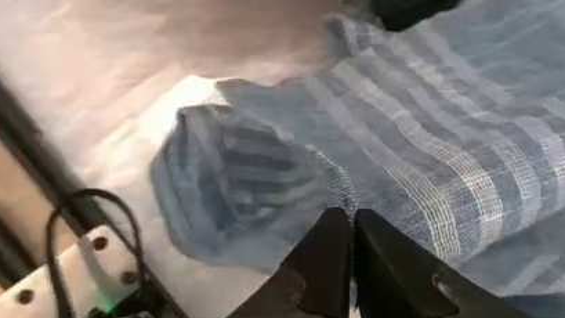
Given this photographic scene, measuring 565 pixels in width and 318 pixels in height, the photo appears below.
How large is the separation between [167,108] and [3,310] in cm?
18.1

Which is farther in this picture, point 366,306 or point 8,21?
point 8,21

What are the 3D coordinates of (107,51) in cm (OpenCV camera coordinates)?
(-13.6, -8.3, 35.4)

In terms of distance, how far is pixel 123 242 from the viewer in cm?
33.8

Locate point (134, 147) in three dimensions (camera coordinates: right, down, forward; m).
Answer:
(-0.114, -0.009, 0.354)

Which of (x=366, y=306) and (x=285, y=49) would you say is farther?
(x=285, y=49)

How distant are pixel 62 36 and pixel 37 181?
0.111 metres

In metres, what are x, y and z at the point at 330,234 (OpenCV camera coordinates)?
(0.010, 0.015, 0.089)

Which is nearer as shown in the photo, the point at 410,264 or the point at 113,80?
the point at 410,264

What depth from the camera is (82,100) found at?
0.349 meters

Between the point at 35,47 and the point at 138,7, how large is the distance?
82mm

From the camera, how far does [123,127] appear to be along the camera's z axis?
353 millimetres

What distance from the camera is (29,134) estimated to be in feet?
1.104

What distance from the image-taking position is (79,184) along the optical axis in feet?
1.128

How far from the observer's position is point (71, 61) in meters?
0.349

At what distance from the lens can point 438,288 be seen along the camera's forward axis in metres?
0.065

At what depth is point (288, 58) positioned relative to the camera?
0.378m

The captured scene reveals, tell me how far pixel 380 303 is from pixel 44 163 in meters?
0.322

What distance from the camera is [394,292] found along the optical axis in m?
0.070

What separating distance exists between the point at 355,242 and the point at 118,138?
0.977 ft

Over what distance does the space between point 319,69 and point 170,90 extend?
12.4 cm
